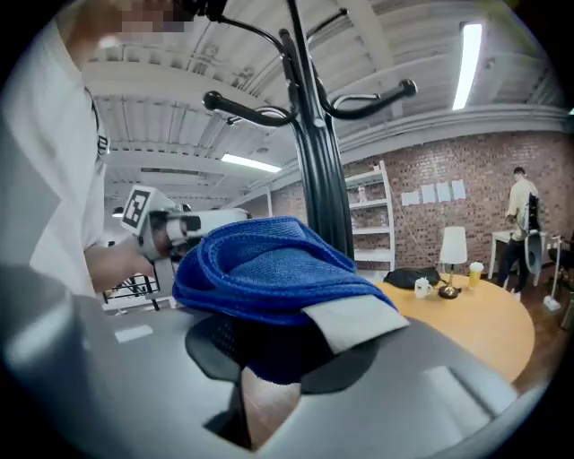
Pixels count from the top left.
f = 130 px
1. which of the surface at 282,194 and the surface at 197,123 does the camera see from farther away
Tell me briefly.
the surface at 282,194
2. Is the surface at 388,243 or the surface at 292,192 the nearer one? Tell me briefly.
The surface at 388,243, I think.
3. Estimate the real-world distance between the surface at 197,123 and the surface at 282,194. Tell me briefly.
approx 2.47m
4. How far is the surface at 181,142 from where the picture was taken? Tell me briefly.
About 1.73m.
